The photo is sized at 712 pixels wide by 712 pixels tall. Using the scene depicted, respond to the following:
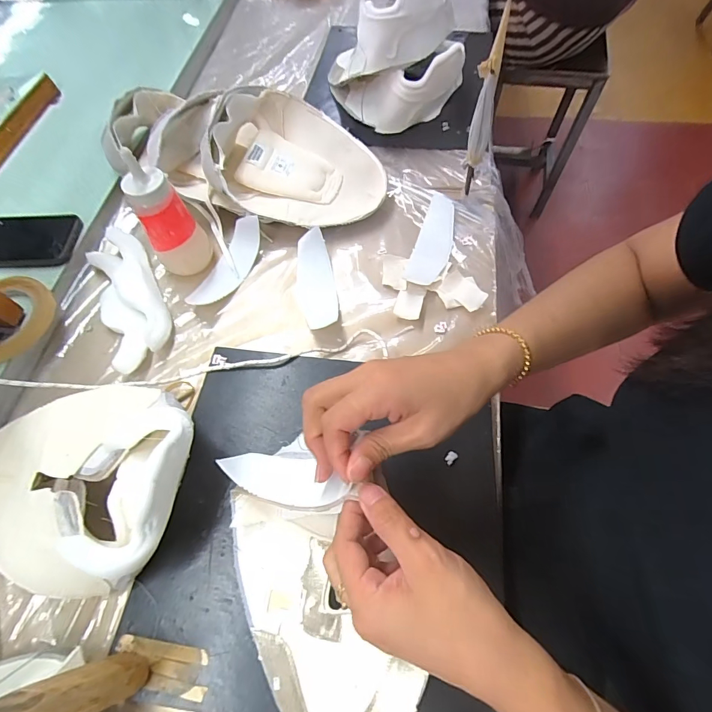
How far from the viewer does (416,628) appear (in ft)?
0.641

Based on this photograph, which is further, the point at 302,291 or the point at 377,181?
the point at 377,181

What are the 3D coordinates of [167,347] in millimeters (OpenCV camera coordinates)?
(-222, -10, 468)

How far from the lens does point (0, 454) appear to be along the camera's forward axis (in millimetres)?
391

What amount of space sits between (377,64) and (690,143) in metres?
1.722

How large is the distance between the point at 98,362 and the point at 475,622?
1.543ft

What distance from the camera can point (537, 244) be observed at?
1.634m

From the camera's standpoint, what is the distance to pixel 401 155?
0.598 metres

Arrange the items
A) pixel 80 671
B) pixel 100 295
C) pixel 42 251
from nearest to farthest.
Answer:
1. pixel 80 671
2. pixel 100 295
3. pixel 42 251

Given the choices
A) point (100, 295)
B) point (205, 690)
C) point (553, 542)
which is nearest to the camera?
point (205, 690)

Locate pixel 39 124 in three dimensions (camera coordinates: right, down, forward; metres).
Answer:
(-0.524, -0.384, 0.659)

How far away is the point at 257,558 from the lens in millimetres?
336

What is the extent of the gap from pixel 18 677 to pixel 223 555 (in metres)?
0.156

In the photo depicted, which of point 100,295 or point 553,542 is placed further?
point 100,295

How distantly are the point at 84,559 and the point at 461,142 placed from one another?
650 mm

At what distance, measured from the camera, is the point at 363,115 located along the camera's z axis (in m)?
0.588

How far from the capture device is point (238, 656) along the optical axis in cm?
31.2

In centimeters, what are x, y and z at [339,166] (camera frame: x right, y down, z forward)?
(-2.3, -26.4, 55.4)

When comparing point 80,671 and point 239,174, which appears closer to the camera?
point 80,671

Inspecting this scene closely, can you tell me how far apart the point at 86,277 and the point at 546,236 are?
1633mm

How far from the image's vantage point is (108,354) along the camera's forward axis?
472 millimetres

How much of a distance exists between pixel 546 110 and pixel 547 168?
0.540 m

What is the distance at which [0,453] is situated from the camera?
39.1 cm
